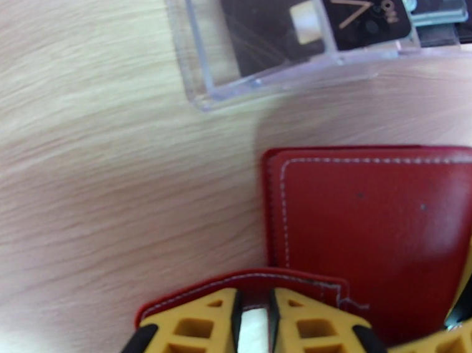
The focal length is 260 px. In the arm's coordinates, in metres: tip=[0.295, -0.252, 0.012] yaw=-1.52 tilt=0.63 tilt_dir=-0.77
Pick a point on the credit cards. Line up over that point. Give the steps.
Credit cards: pixel (368, 11)
Where the gripper would land: (256, 297)
Error right in the picture ≈ 0.004 m
Error up in the picture ≈ 0.087 m
Picture right, in the arm's axes = (cos(yaw), sin(yaw)) = (cos(-1.52), sin(-1.52)) = (0.051, -0.999)
Picture up, in the arm's axes = (-sin(yaw), cos(yaw)) = (0.999, 0.051)
Move = error right × picture right + error up × picture up = 0.004 × (0.051, -0.999) + 0.087 × (0.999, 0.051) = (0.087, 0.000) m
Goal = tip + move = (0.295, -0.252) + (0.087, 0.000) = (0.382, -0.252) m
Length of the move = √(0.087² + 0.000²) = 0.087 m
Lined up before moving (within 0.02 m)? 0.087 ≥ 0.02, so no
